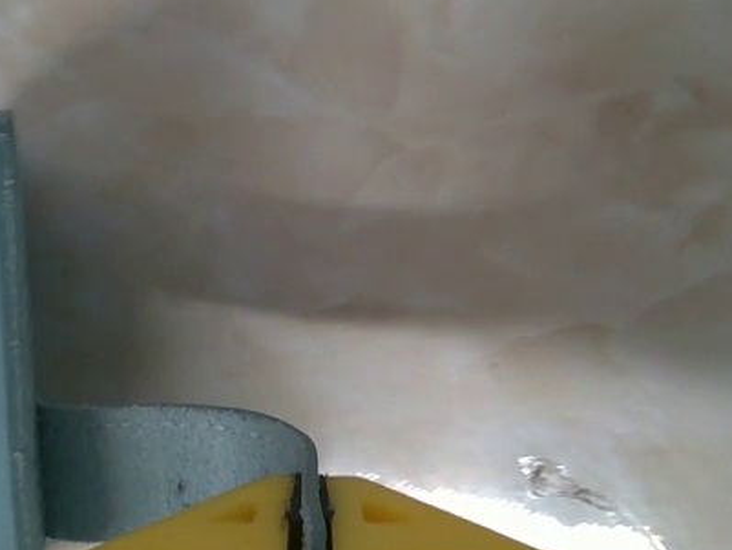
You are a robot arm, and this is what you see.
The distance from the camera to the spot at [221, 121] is 5.5 in.
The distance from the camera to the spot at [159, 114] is 5.6 in.
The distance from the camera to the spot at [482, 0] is 4.9 in.
